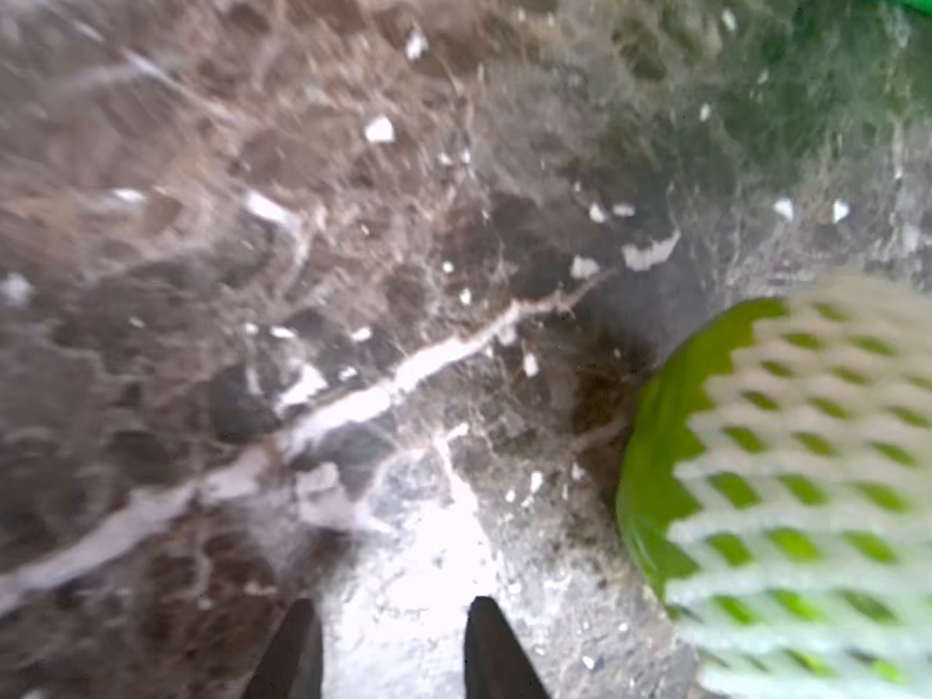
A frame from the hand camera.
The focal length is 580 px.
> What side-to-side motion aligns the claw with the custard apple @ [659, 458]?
About 5 cm right, I think.
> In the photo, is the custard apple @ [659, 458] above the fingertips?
Yes.
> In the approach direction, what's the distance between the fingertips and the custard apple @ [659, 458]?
It's 3 cm.
